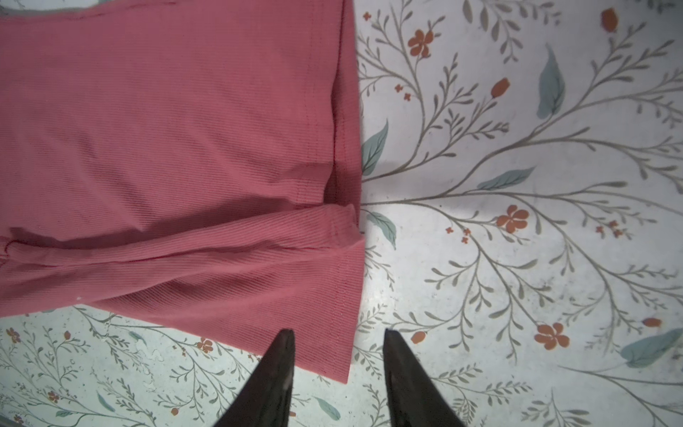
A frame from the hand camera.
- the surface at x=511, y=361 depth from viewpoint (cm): 15.7
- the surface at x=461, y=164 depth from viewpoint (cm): 13.8
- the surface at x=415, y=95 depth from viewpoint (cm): 13.5
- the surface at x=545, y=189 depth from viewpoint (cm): 13.2
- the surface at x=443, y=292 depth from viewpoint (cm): 15.6
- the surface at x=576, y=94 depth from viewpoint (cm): 12.1
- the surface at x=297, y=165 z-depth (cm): 15.4
